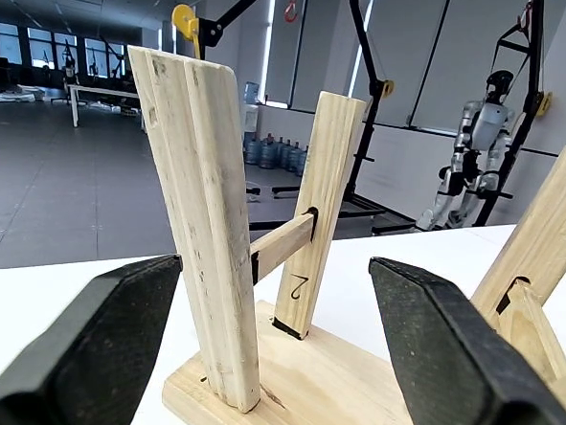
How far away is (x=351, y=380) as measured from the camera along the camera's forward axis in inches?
9.02

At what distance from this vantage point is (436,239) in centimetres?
64.4

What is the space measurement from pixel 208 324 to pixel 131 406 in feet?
0.323

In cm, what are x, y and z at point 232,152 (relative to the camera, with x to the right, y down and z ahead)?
(-2.0, -2.3, 11.5)

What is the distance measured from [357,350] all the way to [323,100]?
0.217 m

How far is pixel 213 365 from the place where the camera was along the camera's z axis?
0.589ft

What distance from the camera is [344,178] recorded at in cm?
20.4

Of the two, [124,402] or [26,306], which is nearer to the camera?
[124,402]

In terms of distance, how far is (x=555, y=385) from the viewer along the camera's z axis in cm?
10.9

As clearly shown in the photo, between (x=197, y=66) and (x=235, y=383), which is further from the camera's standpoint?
(x=235, y=383)

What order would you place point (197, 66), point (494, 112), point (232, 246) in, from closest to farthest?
point (197, 66) < point (232, 246) < point (494, 112)

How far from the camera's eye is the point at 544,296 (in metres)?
0.175

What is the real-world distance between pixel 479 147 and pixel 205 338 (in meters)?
1.958

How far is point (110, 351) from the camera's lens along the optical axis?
5.8 cm

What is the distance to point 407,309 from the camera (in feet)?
0.239

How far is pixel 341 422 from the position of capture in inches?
7.59

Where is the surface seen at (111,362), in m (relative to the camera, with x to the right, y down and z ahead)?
(-0.036, 0.031, 0.059)

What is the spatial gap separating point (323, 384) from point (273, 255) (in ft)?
0.413

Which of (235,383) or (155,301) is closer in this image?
(155,301)

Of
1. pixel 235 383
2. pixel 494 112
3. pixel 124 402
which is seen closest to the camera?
pixel 124 402

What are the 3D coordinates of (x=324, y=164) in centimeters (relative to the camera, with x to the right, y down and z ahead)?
(2.8, -3.2, 20.1)

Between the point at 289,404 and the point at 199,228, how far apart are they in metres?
0.155
